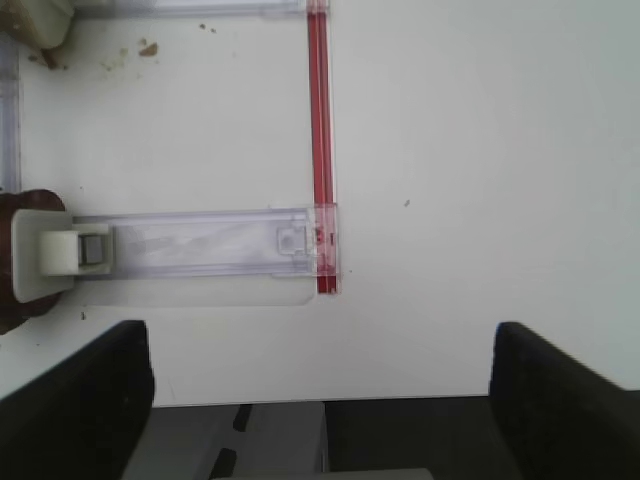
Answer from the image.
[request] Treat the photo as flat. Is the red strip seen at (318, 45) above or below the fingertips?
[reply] above
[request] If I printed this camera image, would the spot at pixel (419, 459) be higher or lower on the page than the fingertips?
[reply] lower
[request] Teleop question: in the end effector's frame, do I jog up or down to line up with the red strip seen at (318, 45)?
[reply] up
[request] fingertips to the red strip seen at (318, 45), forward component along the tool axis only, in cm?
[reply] 17.8 centimetres
